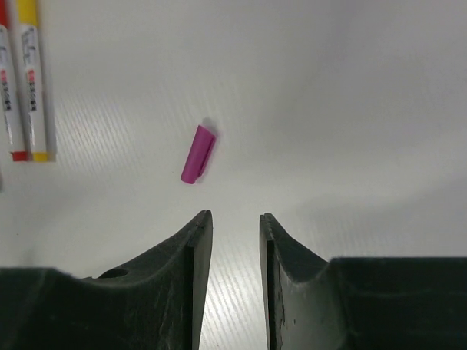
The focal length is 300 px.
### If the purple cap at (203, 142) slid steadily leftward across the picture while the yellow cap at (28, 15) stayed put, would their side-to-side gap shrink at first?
yes

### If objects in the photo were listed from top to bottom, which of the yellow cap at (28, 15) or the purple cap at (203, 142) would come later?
the purple cap

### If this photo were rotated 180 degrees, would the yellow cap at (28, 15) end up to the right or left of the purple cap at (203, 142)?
right

